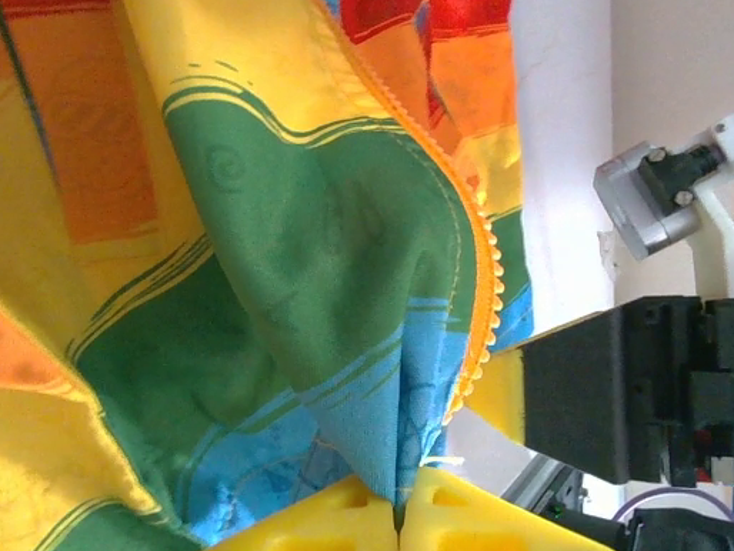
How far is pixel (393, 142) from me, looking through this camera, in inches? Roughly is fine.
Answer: Looks like 5 inches.
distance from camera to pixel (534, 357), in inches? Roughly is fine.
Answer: That's 8 inches.
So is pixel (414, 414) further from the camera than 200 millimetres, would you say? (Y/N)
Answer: N
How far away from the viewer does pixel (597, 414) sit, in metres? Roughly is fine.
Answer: Depth: 0.19 metres.
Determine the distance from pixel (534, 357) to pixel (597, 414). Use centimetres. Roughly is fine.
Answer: It's about 3 centimetres.
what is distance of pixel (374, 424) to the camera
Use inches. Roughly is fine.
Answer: That's 3 inches.
